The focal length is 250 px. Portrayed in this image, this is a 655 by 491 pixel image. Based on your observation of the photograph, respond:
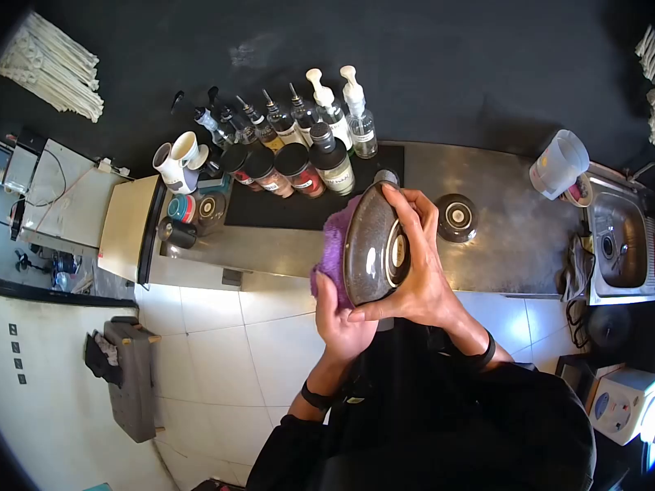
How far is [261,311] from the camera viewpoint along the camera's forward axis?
158.4 cm

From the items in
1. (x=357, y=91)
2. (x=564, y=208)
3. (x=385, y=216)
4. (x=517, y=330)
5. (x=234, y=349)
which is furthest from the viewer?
(x=234, y=349)

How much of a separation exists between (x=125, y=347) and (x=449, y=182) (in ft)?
7.94

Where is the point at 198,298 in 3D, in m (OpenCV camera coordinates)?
(-1.017, 0.419, 1.768)

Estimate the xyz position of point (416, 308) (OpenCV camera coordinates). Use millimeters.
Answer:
(90, 64, 238)

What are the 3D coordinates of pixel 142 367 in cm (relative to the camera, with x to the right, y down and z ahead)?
(-161.2, 104.8, 153.6)

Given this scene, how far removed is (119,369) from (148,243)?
154.0cm

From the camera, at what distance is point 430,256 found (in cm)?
24.0

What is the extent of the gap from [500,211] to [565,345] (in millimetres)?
1477

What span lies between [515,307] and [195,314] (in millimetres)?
2265

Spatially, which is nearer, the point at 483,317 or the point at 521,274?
the point at 521,274

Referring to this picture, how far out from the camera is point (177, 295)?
6.040ft

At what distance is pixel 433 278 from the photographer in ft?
0.79

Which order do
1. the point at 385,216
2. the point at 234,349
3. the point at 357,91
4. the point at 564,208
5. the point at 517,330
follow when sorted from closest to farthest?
the point at 385,216 < the point at 357,91 < the point at 564,208 < the point at 517,330 < the point at 234,349

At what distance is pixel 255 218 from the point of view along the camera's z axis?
81.2 centimetres

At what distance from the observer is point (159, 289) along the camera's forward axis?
1954 millimetres

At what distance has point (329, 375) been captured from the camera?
28.6 cm

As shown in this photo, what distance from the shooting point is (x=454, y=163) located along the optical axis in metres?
0.69

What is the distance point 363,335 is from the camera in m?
0.27

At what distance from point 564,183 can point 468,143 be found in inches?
12.64

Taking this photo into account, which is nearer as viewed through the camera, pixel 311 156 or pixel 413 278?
pixel 413 278

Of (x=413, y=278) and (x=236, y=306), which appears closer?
(x=413, y=278)

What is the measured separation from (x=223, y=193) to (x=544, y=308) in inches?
74.20
